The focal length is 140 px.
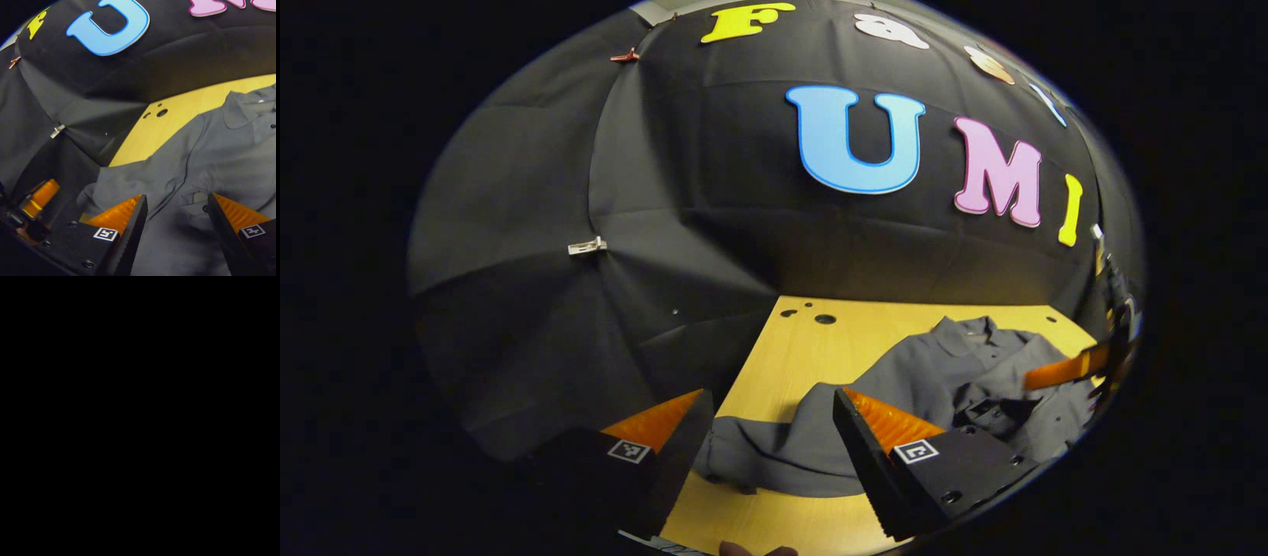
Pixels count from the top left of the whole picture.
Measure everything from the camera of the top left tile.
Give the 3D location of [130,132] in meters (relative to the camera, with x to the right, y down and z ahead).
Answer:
(-0.032, -0.027, 0.617)

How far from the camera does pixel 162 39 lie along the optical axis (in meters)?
0.341

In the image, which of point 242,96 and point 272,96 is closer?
point 272,96

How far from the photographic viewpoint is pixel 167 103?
58.6 centimetres

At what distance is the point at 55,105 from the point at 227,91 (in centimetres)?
65.8

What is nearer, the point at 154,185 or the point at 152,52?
the point at 154,185

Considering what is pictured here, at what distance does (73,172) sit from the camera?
751mm

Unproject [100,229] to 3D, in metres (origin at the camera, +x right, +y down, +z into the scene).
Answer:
(-0.029, 0.065, 0.070)

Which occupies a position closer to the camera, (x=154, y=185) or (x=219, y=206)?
(x=219, y=206)

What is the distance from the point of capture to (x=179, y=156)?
0.317 metres

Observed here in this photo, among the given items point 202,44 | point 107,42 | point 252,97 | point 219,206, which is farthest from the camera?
point 107,42

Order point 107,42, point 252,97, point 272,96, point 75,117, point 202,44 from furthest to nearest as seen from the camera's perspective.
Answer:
1. point 75,117
2. point 107,42
3. point 202,44
4. point 252,97
5. point 272,96

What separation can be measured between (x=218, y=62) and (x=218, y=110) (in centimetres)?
21.6

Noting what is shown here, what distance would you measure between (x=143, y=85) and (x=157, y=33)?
27.1 centimetres

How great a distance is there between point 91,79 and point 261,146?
675mm

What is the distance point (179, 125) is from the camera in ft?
1.385

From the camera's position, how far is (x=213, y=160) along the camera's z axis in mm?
248

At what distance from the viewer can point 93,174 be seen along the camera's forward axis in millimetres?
816

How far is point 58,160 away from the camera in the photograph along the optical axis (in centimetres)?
67.7

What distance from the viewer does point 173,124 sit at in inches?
17.69

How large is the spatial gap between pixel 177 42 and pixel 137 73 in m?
0.209

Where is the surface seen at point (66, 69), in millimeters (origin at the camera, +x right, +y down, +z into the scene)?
(-351, -340, 502)

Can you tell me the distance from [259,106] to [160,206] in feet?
1.217
